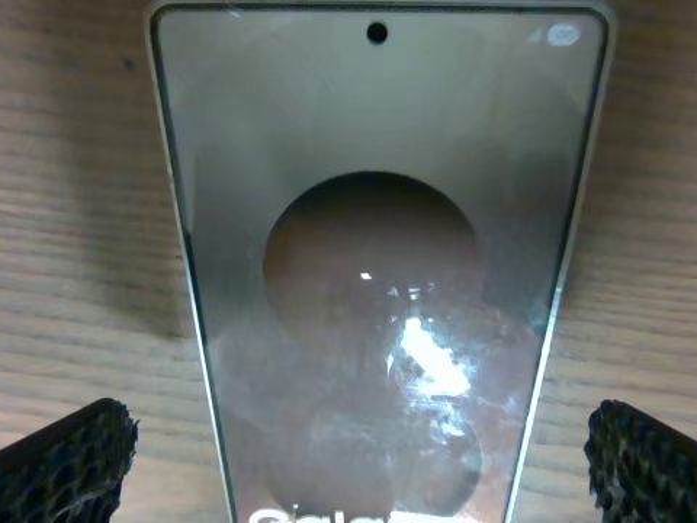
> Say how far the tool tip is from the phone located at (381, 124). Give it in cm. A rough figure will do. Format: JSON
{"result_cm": 6}
